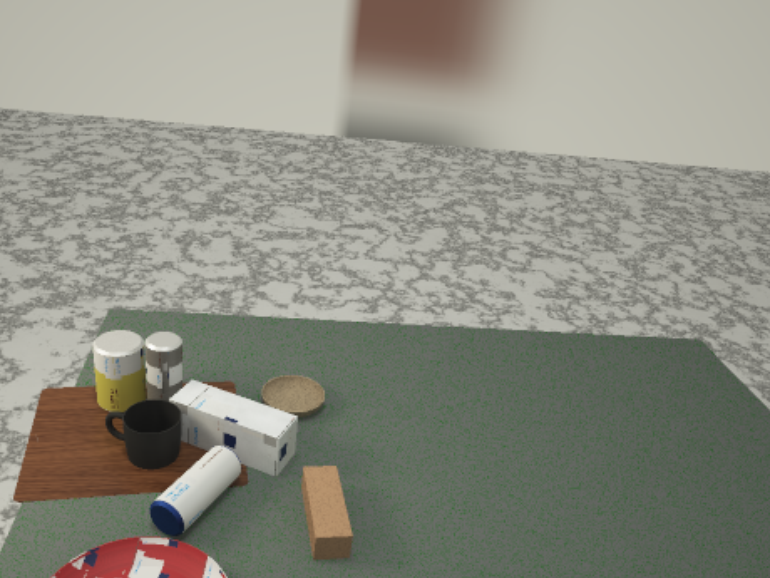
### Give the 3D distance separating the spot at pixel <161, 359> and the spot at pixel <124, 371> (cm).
7.1

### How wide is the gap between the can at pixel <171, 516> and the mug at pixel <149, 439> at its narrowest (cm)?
4.8

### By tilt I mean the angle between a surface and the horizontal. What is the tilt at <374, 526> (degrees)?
0

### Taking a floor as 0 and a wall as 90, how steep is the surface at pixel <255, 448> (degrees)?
90

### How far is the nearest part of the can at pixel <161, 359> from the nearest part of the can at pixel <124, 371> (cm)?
1.3

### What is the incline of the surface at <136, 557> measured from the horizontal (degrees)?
33

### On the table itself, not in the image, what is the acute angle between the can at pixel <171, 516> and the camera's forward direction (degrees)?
20

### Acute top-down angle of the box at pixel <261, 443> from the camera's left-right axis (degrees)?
20

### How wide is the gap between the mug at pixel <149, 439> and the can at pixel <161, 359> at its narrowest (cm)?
2.9

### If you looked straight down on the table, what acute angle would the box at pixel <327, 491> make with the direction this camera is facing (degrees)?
16

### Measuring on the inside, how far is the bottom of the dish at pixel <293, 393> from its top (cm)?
1.9

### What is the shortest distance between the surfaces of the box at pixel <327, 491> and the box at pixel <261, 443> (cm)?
4.0

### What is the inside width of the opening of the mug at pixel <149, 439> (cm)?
7.6

